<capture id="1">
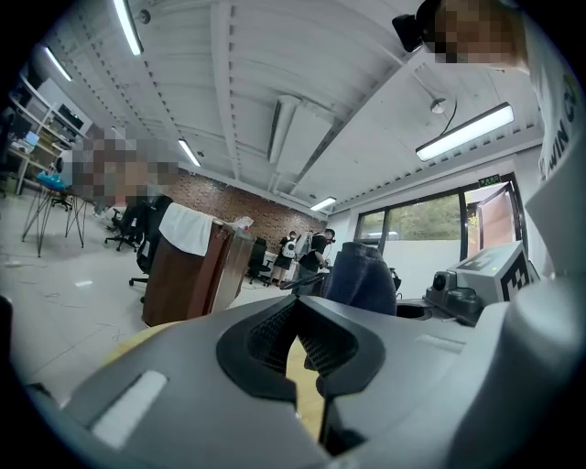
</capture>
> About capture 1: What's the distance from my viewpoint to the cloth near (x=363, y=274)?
0.3 ft, roughly.
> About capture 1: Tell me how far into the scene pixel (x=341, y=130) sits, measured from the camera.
I'd estimate 5.2 ft.
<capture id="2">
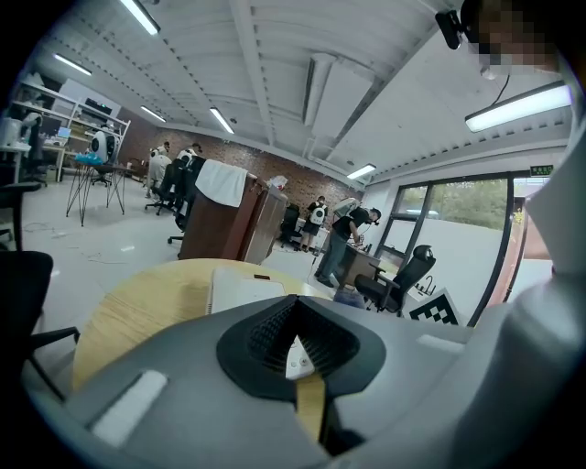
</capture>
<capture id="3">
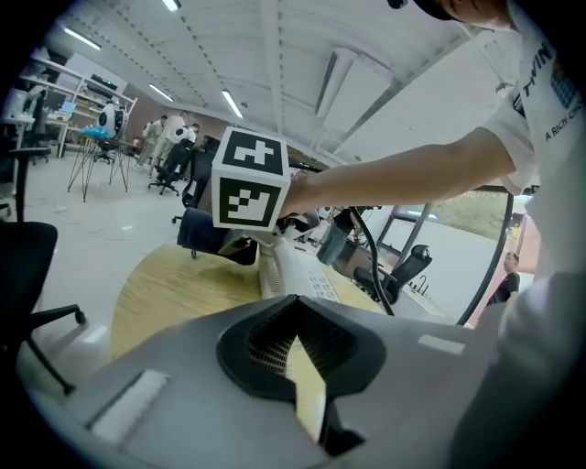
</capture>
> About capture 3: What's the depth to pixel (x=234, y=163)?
0.3 ft, roughly.
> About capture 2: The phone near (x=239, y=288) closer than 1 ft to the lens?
Yes.
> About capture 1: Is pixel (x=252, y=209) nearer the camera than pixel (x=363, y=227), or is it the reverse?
Pixel (x=363, y=227), I think.
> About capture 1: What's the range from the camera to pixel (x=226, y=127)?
Roughly 6.7 ft from the viewpoint.
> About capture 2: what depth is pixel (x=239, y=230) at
Roughly 3.0 ft.
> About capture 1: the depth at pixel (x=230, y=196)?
Somewhere near 13.3 ft.
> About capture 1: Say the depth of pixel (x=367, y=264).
Roughly 0.3 ft from the viewpoint.
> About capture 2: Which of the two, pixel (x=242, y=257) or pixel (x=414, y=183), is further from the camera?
Pixel (x=414, y=183), by depth.
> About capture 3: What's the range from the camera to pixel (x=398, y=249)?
Close to 8.5 ft.
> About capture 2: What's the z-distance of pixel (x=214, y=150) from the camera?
Around 12.7 ft.
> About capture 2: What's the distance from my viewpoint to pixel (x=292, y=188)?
About 13.7 ft.
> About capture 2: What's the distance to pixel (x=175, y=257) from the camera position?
Around 4.1 ft.
